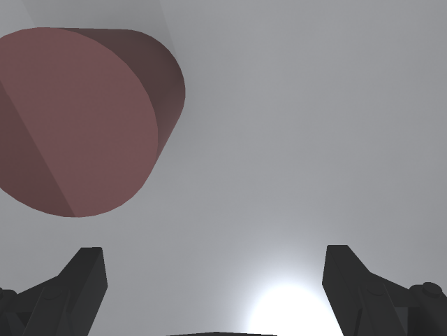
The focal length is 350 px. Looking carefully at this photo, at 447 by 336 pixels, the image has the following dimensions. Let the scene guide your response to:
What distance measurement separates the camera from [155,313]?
21.0 centimetres

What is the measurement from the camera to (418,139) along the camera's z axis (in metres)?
0.17

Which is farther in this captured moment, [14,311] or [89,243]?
[89,243]

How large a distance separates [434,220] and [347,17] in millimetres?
115

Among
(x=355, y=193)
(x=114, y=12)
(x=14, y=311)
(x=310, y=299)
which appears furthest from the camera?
(x=310, y=299)

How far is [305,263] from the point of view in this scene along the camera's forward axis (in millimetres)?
197

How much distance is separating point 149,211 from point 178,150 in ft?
0.12

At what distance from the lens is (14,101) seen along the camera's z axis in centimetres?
9.2

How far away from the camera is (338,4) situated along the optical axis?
150mm

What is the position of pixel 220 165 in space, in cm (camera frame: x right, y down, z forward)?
(-0.2, -0.1, 17.6)

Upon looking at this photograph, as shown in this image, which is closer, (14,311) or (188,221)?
(14,311)

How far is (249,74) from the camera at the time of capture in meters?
0.16

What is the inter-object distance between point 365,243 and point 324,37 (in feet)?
0.36

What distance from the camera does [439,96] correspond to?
16.4cm

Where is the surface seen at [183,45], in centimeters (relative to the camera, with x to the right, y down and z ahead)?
(-1.8, -5.4, 15.6)

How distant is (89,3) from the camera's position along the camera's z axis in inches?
5.90

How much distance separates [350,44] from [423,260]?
127 millimetres
